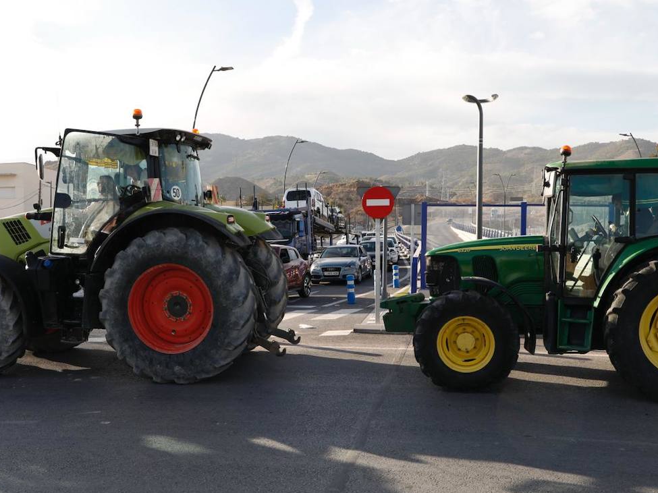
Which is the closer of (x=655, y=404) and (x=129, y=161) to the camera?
(x=655, y=404)

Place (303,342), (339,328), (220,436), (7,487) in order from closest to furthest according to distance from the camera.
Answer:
(7,487), (220,436), (303,342), (339,328)

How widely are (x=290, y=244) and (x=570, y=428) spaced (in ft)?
76.7

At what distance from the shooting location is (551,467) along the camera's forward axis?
4667mm

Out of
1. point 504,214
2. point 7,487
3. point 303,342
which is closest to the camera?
point 7,487

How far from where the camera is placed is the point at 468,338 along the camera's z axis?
6.78 m

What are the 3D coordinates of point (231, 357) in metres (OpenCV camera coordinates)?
(-1.03, 1.17, 7.08)

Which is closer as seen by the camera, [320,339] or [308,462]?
[308,462]

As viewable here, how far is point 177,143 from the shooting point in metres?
8.13

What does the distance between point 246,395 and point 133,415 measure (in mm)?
1156

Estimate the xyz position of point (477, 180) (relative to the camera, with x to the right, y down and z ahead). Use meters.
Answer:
(3.97, -1.76, 18.06)

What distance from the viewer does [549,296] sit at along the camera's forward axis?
272 inches

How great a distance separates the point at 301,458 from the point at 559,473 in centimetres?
180

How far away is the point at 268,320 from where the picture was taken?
8204mm

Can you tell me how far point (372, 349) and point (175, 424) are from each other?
4.36m

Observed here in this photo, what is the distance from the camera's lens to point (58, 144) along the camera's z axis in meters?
7.90

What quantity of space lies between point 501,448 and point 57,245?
5.47m

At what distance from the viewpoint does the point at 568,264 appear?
6928mm

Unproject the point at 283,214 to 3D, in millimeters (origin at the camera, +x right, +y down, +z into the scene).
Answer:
(-1968, -1381, 28924)

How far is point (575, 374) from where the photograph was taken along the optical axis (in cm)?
764

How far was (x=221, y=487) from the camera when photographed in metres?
4.32

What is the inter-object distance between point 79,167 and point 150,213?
125cm

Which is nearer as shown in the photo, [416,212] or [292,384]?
[292,384]
